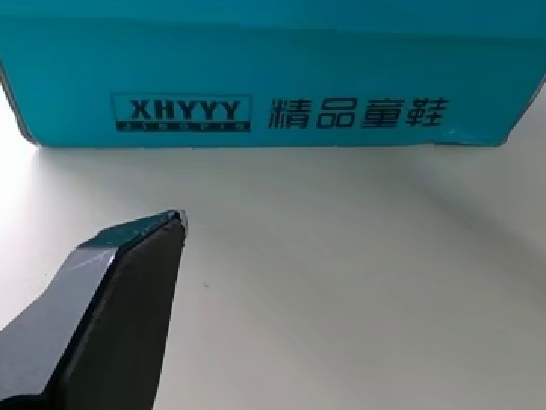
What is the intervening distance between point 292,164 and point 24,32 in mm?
105

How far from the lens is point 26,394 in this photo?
2.42 inches

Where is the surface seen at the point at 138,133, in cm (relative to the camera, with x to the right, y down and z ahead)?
(-5.1, -2.8, 23.7)

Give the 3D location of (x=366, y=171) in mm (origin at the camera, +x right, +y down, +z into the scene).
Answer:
(39, -14, 246)

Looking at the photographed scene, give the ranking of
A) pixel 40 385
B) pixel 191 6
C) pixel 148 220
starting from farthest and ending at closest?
pixel 191 6 > pixel 148 220 > pixel 40 385

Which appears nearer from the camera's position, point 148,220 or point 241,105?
point 148,220

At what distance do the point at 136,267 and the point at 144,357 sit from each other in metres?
0.01

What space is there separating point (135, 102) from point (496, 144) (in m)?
0.15

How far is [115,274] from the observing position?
7.6cm

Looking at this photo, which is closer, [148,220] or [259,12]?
[148,220]

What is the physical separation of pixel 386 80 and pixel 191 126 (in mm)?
77

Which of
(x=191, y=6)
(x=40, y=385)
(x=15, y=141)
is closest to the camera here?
(x=40, y=385)

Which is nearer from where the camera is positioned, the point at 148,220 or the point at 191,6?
the point at 148,220

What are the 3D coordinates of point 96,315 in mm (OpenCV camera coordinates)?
(-20, 13, 70)

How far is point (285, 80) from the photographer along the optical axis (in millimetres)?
219

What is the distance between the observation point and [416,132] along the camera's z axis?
0.818 ft

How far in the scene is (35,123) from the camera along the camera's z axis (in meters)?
0.23

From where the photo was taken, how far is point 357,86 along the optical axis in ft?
0.74

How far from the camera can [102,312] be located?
0.07 m

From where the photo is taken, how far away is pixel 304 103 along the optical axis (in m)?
0.23

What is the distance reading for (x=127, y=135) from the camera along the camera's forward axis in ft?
0.78

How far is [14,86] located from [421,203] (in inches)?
6.16

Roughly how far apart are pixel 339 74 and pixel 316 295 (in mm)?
81
